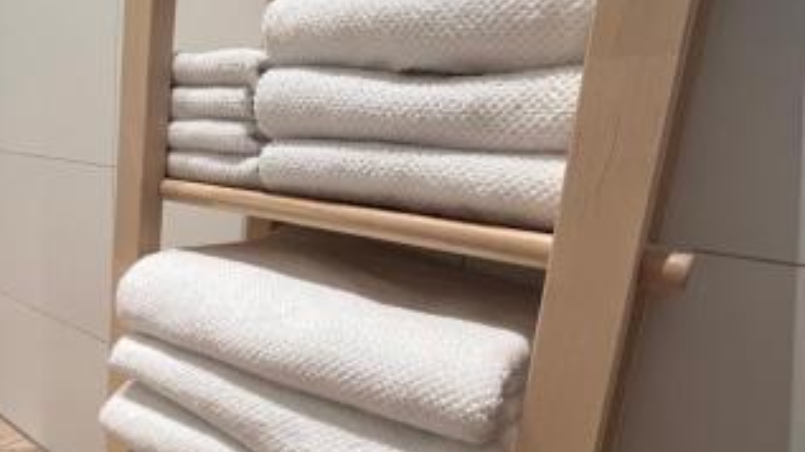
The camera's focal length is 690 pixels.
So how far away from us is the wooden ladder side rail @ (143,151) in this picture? I'd estimate 64 centimeters.
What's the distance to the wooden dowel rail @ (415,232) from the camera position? Maybe 47 centimeters.
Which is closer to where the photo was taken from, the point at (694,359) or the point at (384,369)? Going with the point at (384,369).
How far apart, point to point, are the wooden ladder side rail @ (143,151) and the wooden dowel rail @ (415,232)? Just about 30 centimeters.
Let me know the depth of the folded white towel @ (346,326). It's about 49 centimeters away.
